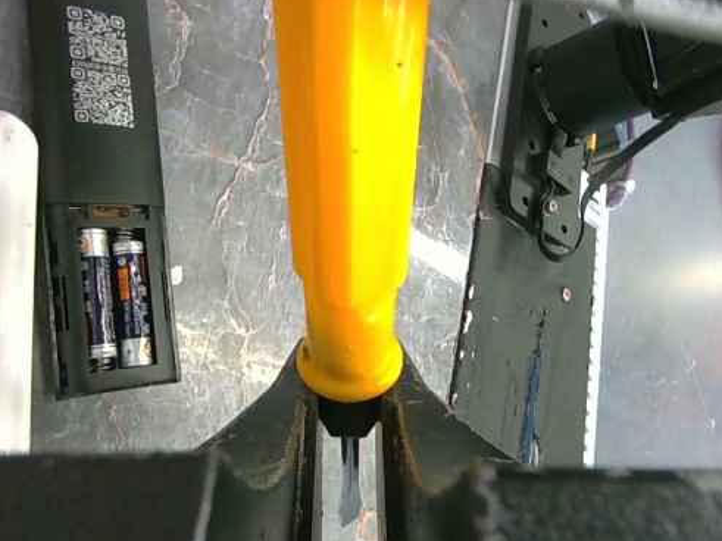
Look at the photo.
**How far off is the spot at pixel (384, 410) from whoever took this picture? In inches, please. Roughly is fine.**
I'd say 4 in.

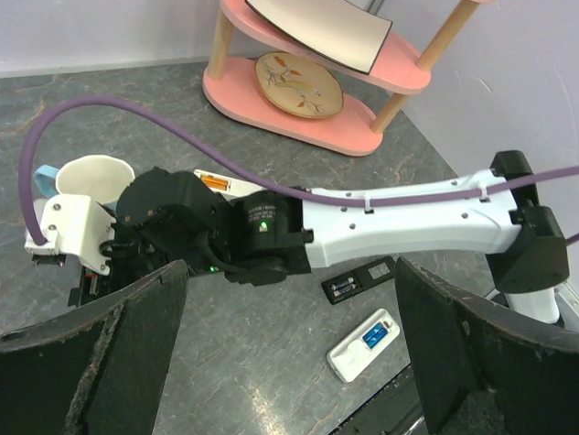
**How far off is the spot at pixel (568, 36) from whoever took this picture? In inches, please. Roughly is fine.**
I'd say 26 in.

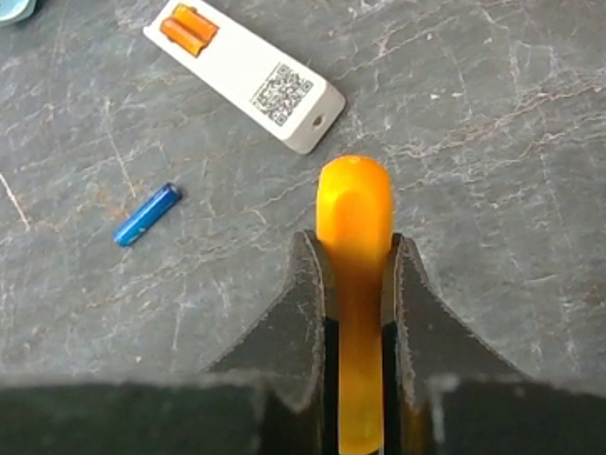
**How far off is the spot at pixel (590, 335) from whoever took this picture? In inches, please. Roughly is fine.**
I'd say 9 in.

